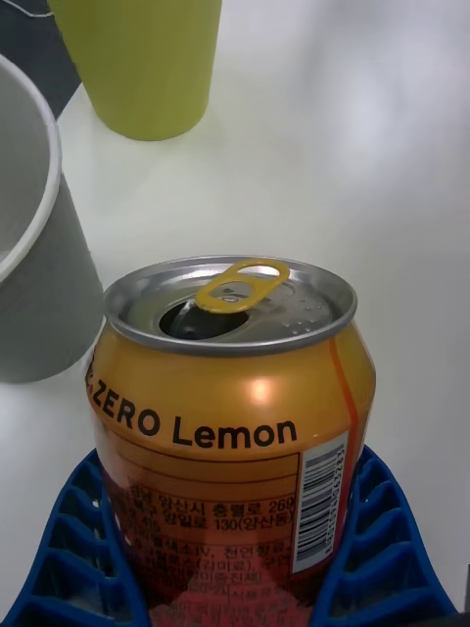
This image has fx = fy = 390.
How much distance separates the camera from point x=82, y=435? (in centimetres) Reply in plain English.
Point x=82, y=435 is at a depth of 37.9 centimeters.
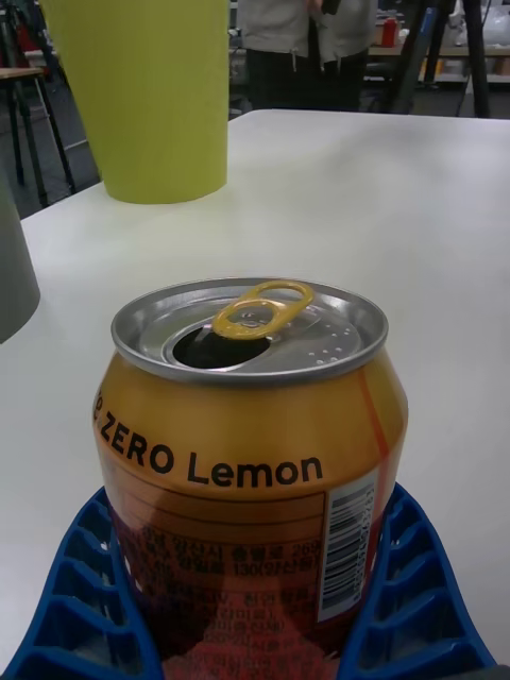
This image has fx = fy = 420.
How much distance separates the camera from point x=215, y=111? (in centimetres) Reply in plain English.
Point x=215, y=111 is at a depth of 46.9 centimeters.
